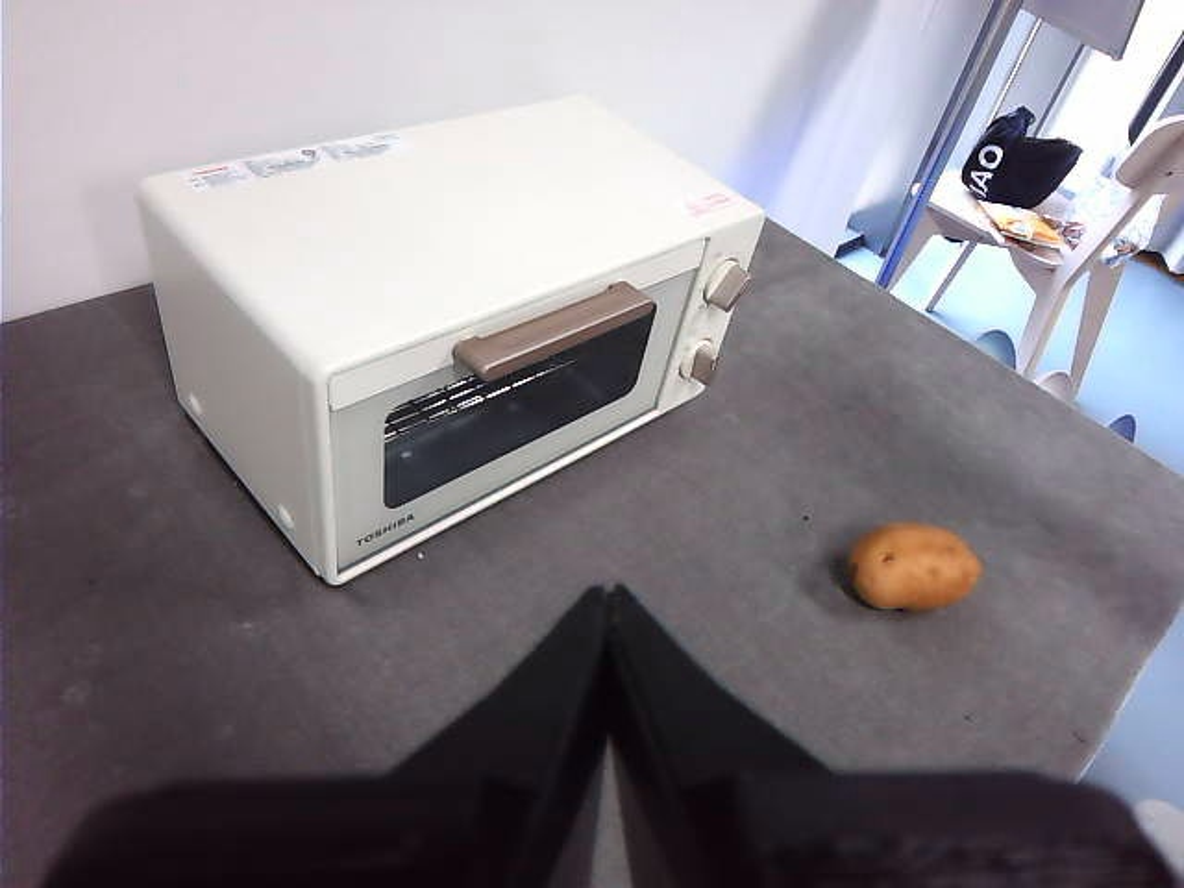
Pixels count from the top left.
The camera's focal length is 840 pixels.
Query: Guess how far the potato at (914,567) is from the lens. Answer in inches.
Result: 23.4 in
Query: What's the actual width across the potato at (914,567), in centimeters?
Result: 6.4 cm
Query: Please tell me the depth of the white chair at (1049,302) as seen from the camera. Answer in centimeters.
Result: 181.1 cm
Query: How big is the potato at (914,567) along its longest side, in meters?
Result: 0.093 m
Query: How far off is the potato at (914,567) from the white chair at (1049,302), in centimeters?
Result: 147.3 cm
